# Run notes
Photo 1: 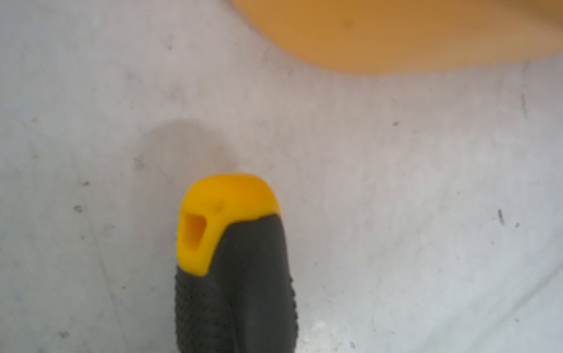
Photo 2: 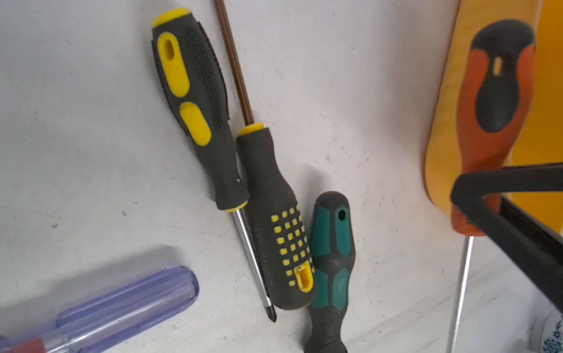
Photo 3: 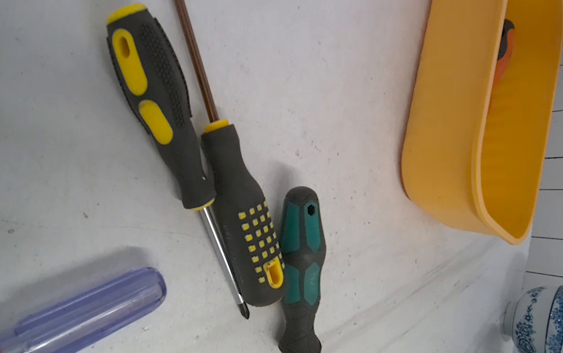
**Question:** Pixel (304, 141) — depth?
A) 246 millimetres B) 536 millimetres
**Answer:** A)

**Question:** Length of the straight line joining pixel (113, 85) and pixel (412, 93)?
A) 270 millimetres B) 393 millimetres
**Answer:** A)

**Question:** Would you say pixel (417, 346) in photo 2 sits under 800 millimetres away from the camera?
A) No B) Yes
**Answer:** B)

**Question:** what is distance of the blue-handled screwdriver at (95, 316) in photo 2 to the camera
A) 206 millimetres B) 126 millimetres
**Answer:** B)

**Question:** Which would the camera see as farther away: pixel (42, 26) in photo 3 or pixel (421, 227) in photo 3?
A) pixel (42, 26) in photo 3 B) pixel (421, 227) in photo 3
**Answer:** B)

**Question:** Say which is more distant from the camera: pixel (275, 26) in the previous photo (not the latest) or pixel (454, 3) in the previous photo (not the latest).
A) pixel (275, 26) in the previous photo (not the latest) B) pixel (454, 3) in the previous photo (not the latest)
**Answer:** B)

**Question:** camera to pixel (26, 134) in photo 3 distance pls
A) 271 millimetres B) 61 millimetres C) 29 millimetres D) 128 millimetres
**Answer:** D)

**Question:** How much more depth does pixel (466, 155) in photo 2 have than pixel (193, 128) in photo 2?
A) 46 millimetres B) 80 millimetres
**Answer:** B)

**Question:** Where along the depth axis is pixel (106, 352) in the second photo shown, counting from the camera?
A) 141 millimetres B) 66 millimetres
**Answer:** A)

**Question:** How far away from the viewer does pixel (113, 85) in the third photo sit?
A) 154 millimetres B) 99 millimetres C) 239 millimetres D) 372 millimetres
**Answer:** A)

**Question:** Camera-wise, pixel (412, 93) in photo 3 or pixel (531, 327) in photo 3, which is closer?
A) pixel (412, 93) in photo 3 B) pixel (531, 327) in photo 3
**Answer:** A)

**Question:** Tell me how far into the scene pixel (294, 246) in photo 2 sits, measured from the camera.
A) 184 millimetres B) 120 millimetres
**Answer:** A)

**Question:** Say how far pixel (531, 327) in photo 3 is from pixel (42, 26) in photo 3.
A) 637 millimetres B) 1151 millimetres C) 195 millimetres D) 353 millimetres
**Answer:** A)

